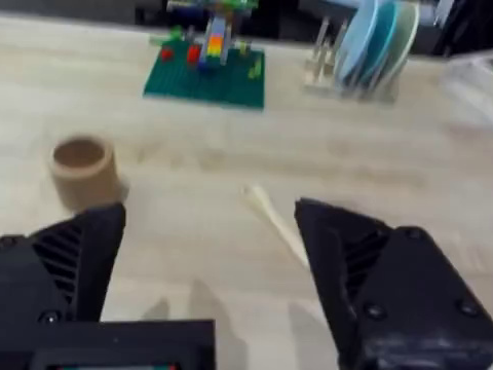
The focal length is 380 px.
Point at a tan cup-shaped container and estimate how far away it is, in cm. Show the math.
Position in the image: (72, 175)
Opposite edges: (53, 179), (114, 164)
Apparent size = sqrt((114 - 53)**2 + (179 - 164)**2) = 63 px
Physical size ~ 5.2 cm
Distance = focal length * physical size / apparent size = 380 * 5.2 / 63 = 31.4 cm
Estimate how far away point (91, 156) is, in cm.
36.2
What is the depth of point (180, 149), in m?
0.429
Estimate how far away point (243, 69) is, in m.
0.556
